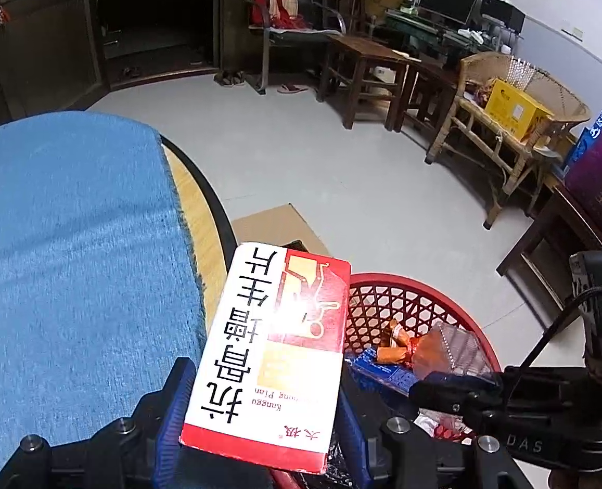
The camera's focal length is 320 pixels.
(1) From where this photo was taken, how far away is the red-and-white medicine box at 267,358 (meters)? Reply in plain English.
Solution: The camera is 0.098 meters from the red-and-white medicine box at 267,358.
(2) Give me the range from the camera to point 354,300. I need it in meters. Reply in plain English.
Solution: That's 0.316 meters.
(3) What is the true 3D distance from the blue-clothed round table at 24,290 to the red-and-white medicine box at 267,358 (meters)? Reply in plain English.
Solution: roughly 0.221 meters
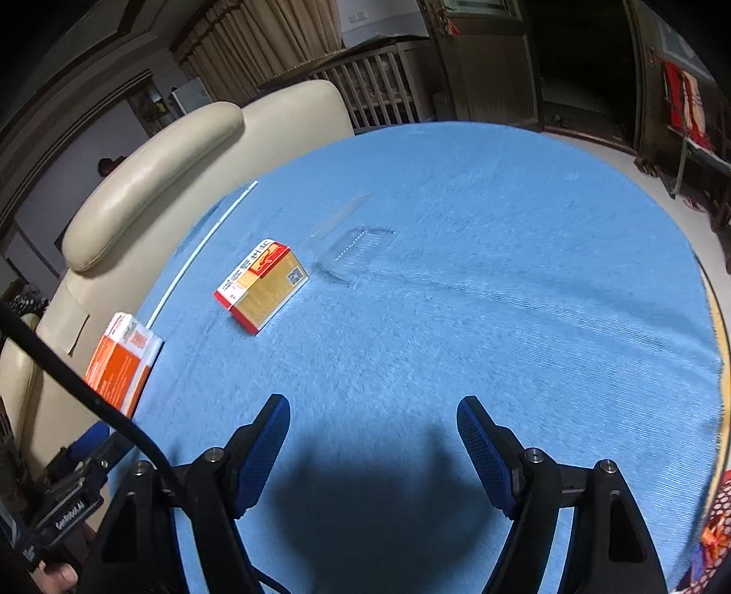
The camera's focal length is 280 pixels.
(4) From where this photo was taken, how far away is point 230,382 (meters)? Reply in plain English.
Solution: The camera is 0.235 meters from point 230,382.
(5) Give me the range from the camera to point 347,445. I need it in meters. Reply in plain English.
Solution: That's 0.172 meters.
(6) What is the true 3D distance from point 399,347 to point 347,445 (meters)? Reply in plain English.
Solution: roughly 0.078 meters
